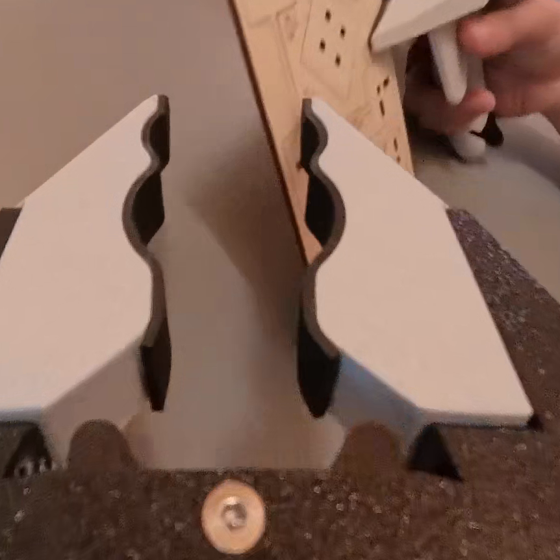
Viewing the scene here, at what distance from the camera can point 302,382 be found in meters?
0.086

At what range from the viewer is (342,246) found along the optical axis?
0.292 ft

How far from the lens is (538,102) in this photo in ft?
0.962

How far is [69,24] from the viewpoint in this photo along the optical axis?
213mm

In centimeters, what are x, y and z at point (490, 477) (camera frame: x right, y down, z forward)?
(2.2, 2.0, 6.6)

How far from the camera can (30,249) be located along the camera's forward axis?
8.4 centimetres

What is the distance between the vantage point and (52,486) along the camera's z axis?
0.186ft

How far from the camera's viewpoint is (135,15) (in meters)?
0.236

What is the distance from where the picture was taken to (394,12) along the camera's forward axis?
7.18 inches

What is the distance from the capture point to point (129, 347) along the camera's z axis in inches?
2.85
